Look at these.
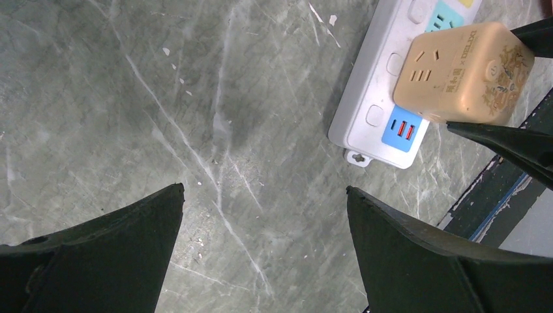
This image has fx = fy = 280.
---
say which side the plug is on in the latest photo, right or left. right
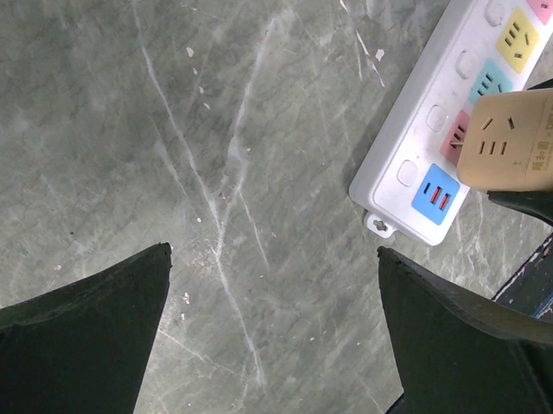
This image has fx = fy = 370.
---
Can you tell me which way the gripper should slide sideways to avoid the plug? left
